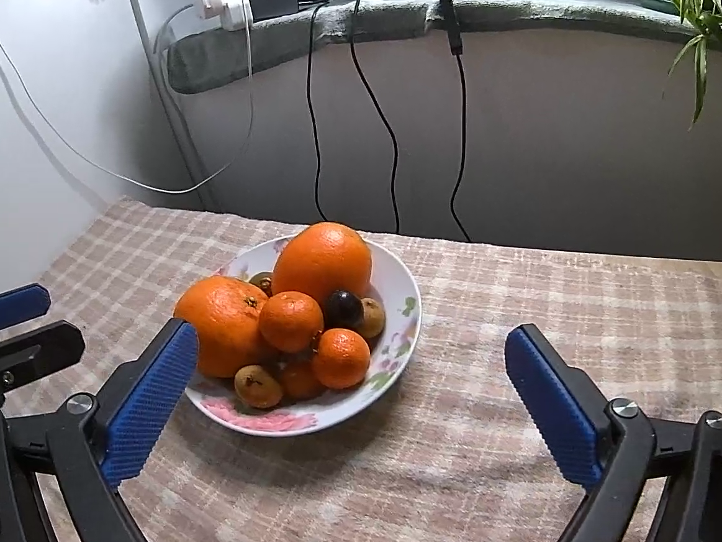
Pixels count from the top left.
Query: In the image, which direction should the orange @ (220, 306) be nudged to increase its distance from the dark fruit @ (341, 311), left or right?
Result: Left.
Query: Relative to the orange @ (220, 306), is the camera's pointing error a leftward one?
Result: No.
